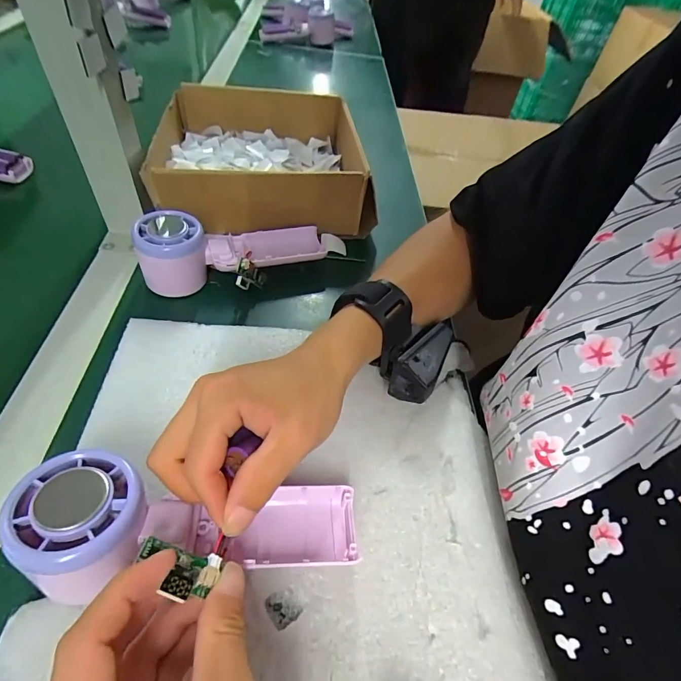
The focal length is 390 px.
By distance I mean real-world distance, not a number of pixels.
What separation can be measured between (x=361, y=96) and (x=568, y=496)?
2.579 feet

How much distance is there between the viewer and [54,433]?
0.854 feet

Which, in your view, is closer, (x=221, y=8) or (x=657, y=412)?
(x=657, y=412)

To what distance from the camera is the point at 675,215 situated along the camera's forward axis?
17.9cm

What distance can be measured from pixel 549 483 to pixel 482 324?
17.8 cm

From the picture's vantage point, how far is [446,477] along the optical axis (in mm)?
259

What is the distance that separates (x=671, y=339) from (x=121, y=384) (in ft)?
1.040

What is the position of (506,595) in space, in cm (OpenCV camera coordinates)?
(9.2, 14.2, 21.9)

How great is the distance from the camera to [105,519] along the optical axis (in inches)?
6.93

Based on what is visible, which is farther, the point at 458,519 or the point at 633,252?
the point at 458,519

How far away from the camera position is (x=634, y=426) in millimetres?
182

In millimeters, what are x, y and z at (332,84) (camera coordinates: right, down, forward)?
(-18, -526, 815)

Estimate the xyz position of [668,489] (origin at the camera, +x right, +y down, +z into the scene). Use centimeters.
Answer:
(13.0, 5.9, 15.8)

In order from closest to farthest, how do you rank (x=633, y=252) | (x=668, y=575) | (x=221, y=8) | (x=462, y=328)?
(x=668, y=575)
(x=633, y=252)
(x=462, y=328)
(x=221, y=8)

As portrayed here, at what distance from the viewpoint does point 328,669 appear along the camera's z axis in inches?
7.62

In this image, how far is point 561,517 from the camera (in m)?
0.199

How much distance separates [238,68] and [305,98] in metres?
0.404

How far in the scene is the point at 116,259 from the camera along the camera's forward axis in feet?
1.216

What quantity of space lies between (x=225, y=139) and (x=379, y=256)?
0.487 m

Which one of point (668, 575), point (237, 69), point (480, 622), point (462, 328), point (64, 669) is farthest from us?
point (237, 69)

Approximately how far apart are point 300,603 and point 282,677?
0.104ft

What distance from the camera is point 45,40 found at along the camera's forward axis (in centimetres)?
27.7

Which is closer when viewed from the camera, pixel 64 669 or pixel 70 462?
pixel 64 669
